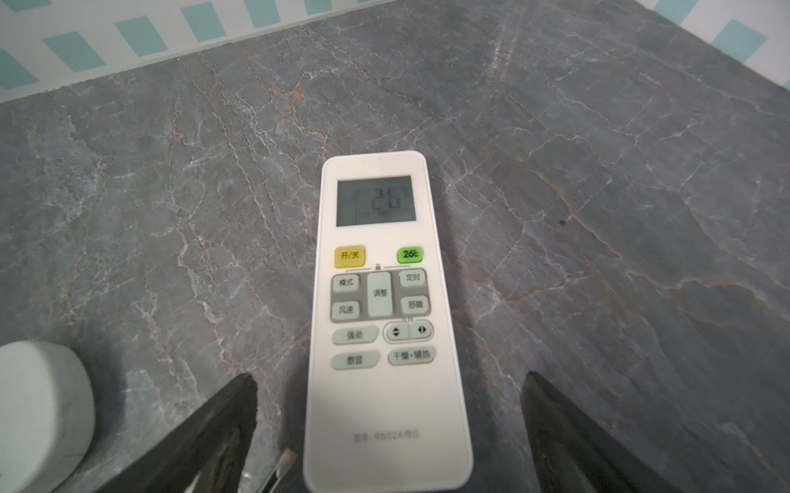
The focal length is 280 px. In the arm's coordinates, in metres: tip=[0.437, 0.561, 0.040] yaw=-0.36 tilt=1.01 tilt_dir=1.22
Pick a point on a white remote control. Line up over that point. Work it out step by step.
White remote control: pixel (385, 427)
Spot straight below the gripper: (385, 394)
Error right in the picture ≈ 0.000 m
Error up in the picture ≈ -0.009 m
Picture right, in the arm's axes = (cos(yaw), sin(yaw)) = (cos(-0.36), sin(-0.36)) = (0.936, -0.352)
Picture up, in the arm's axes = (-sin(yaw), cos(yaw)) = (0.352, 0.936)
Move = error right × picture right + error up × picture up = 0.000 × (0.936, -0.352) + (-0.009) × (0.352, 0.936) = (-0.003, -0.008) m
New position = tip + move = (0.437, 0.561) + (-0.003, -0.008) = (0.434, 0.553) m
Length of the move = √((-0.003)² + (-0.008)²) = 0.009 m
Lined up before the move (within 0.02 m)? 0.009 < 0.02, so yes
